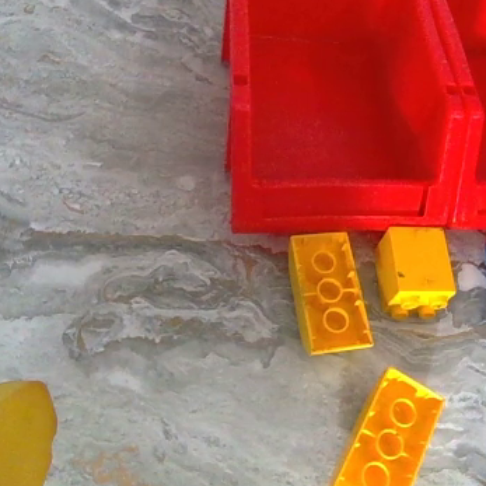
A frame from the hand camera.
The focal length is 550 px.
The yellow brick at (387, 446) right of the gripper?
Yes.
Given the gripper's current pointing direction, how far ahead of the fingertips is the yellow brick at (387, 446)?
11.2 cm.
